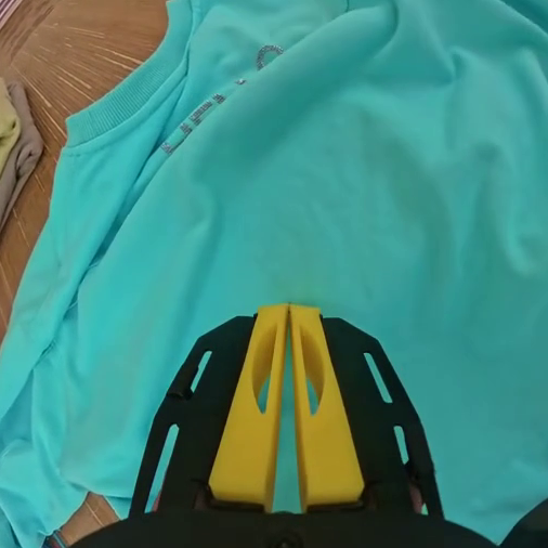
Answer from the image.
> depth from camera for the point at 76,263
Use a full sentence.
In camera coordinates, the point at 76,263 has a depth of 0.219 meters.
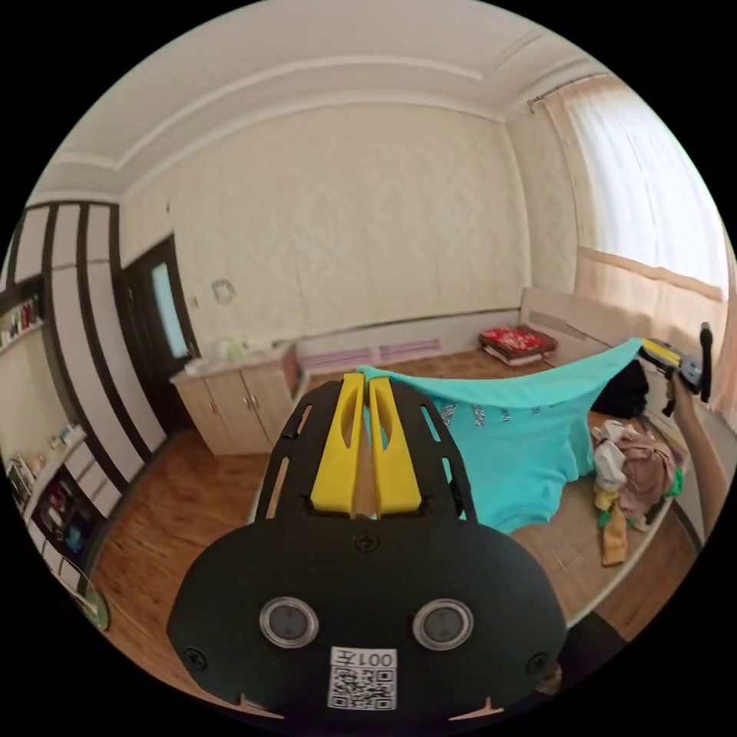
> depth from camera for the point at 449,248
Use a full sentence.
In camera coordinates, the point at 449,248 has a depth of 1.589 meters.
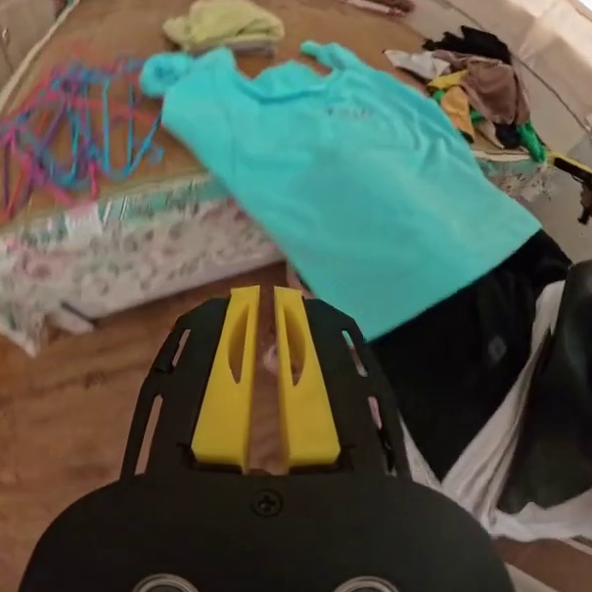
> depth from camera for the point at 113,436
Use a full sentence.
In camera coordinates, the point at 113,436 has a depth of 0.649 meters.
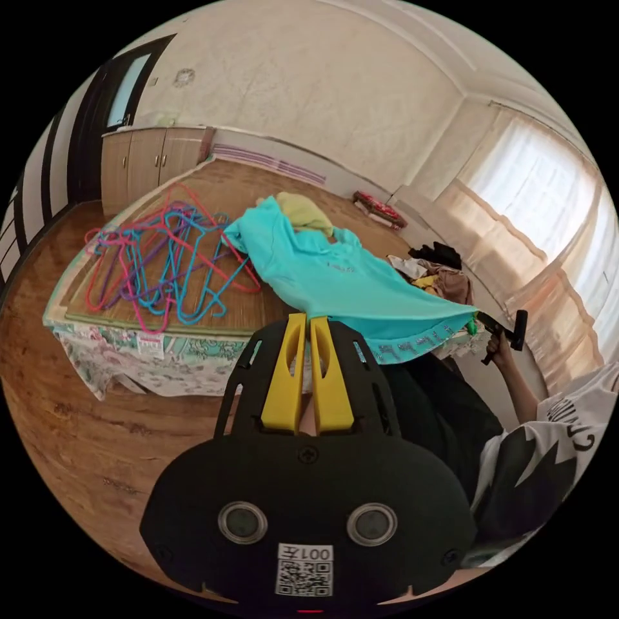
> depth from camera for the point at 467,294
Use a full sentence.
In camera coordinates, the point at 467,294 has a depth of 0.731 meters.
